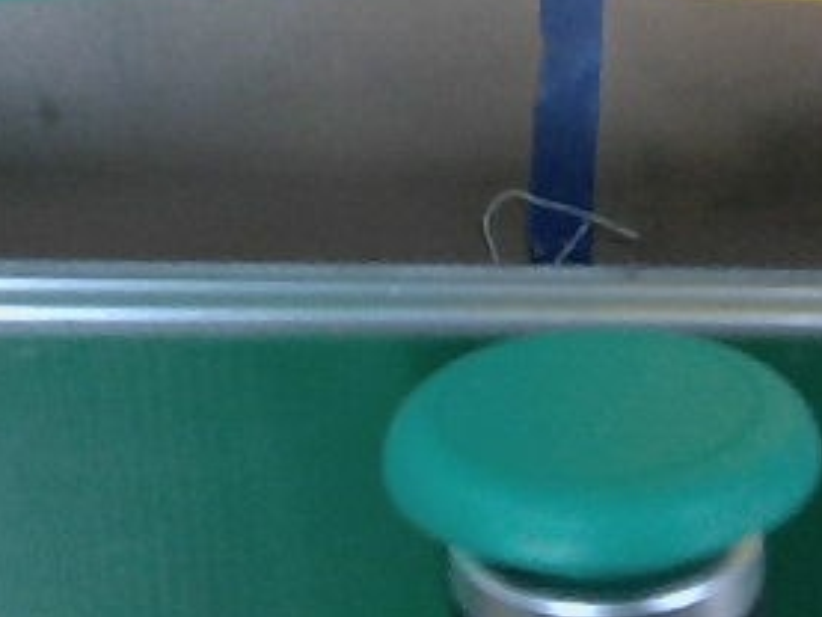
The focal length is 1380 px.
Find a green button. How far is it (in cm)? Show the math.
Location: (586, 458)
Edges: (387, 455), (820, 455)
Span in the image = 820 - 387 = 433 px
True span ≈ 4.3 cm
Depth = focal length * true span / span in the image = 1380 * 4.3 / 433 = 13.7 cm
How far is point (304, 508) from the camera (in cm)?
16.0
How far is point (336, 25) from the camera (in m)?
0.214
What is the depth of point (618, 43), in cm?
21.6
